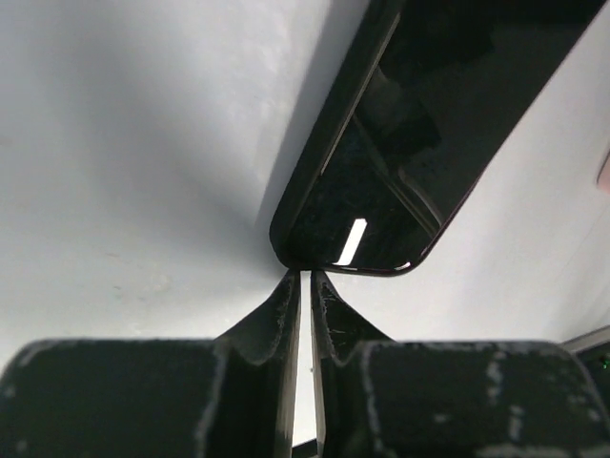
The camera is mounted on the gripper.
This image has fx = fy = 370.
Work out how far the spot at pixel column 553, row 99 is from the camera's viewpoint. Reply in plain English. Around 15.5 centimeters.
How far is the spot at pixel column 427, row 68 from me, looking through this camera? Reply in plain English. Close to 11.6 centimeters.
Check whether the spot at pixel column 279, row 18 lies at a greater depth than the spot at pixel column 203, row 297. no
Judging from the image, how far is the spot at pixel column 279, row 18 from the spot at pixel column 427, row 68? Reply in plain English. It comes to 5.0 centimeters.
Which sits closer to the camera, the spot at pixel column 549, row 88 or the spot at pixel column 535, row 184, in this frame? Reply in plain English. The spot at pixel column 549, row 88, by the look of it.
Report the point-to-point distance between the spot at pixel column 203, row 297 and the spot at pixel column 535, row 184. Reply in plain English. 16.9 centimeters
